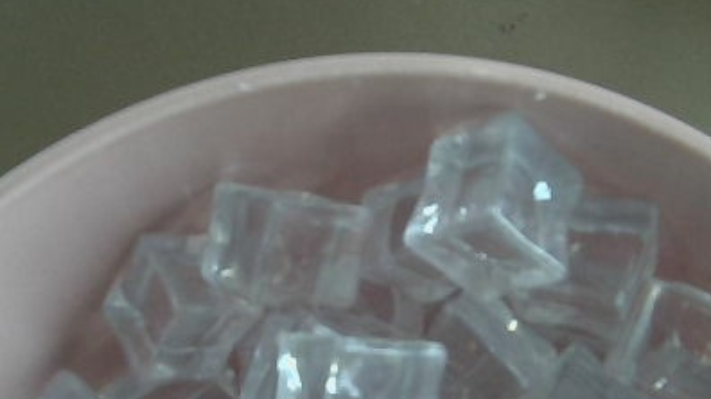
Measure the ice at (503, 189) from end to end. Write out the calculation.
True span ≈ 3.1 cm
Opposite edges: (472, 291), (525, 123)
Span in pixels = √((525 - 472)² + (291 - 123)²) = 176 px
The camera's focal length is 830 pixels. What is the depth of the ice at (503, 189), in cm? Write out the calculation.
Depth = focal length × true span / span in pixels = 830 × 3.1 / 176 = 14.6 cm
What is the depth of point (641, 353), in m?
0.152
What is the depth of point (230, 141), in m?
0.138
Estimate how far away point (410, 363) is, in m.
0.156
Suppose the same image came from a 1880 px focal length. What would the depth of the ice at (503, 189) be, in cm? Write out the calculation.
Depth = focal length × true span / span in pixels = 1880 × 3.1 / 176 = 33.1 cm
